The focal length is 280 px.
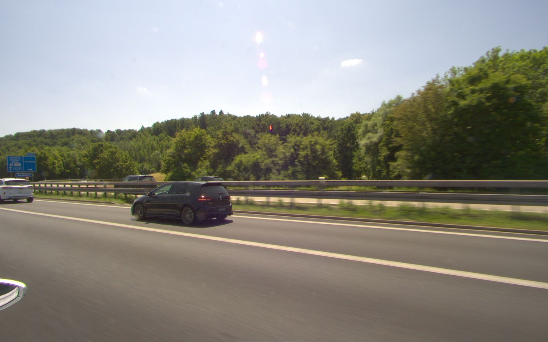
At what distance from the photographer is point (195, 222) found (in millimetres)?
9949

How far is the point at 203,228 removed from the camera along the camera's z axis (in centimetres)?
875

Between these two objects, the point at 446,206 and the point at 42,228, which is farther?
the point at 446,206

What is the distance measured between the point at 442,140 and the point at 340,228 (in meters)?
20.6

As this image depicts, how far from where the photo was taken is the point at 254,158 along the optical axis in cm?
3481

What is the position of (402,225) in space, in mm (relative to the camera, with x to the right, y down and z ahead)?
(4236, 1581, 9302)

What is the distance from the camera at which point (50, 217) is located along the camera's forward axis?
1127 centimetres

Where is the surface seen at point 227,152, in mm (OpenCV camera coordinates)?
(-6468, -3164, 39100)

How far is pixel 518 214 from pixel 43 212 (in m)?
19.1

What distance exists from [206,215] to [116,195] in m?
15.0

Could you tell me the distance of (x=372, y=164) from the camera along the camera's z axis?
47842mm

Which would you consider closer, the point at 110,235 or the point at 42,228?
the point at 110,235

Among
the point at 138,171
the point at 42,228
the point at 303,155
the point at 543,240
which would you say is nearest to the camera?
the point at 543,240

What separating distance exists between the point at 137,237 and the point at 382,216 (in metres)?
8.14

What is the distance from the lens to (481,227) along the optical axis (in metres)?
8.39

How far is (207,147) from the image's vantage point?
1822 inches

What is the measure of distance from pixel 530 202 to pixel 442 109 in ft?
58.2

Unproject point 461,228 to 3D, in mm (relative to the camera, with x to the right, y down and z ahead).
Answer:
(5679, 1540, 8499)

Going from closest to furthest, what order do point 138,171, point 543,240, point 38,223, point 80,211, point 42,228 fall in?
point 543,240 → point 42,228 → point 38,223 → point 80,211 → point 138,171

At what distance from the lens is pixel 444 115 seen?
23.3 metres

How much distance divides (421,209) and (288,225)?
5.00m

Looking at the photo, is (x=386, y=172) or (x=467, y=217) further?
(x=386, y=172)

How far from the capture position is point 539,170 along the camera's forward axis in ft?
68.2
